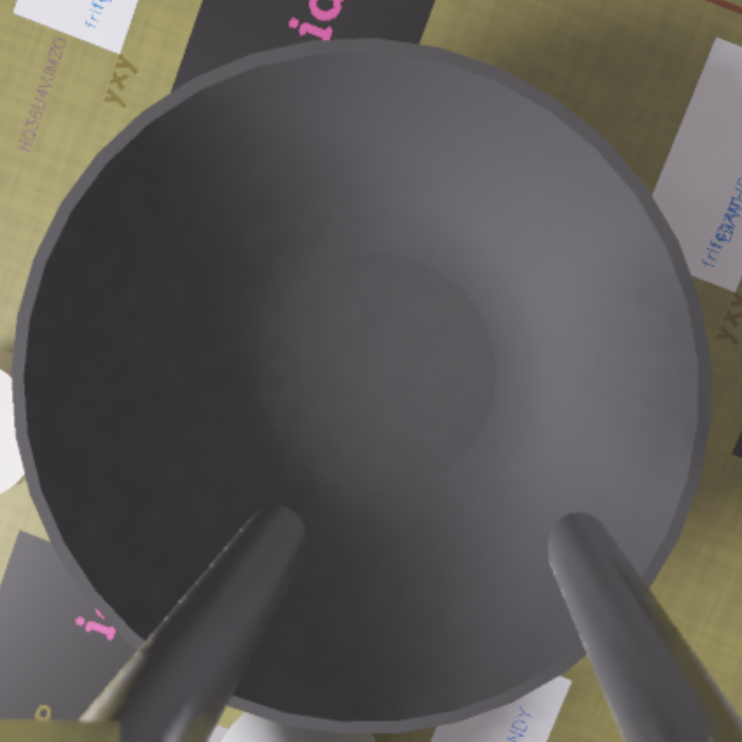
If you compare the point at (711, 30) and the bowl located at (362, 371), the one nearest the gripper jaws is the bowl located at (362, 371).
